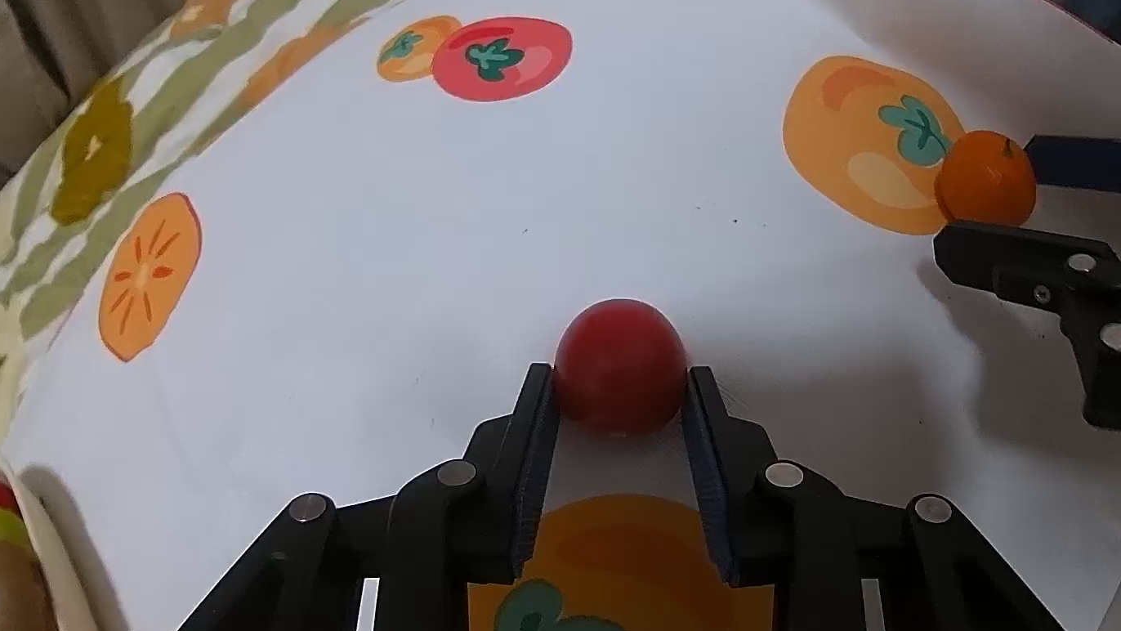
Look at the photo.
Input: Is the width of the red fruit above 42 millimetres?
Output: no
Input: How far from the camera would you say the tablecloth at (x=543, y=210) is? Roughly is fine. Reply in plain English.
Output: It's about 156 millimetres away.
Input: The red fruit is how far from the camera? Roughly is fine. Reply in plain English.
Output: 106 millimetres or so.
